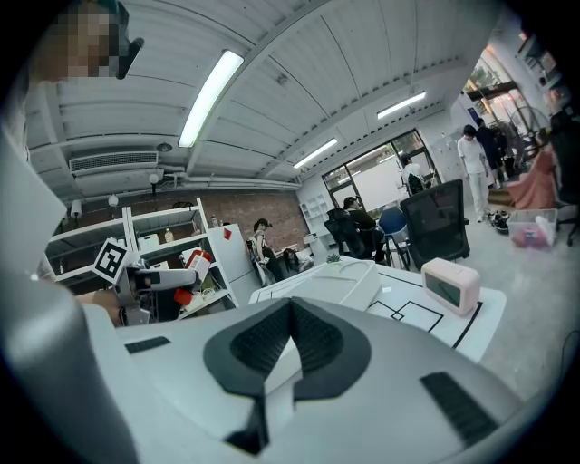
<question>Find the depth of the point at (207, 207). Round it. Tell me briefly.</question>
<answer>8 feet from the camera.</answer>
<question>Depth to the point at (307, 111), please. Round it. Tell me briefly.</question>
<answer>The point at (307, 111) sits about 7 feet away.</answer>
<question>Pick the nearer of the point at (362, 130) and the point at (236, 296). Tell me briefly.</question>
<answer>The point at (236, 296) is closer.</answer>
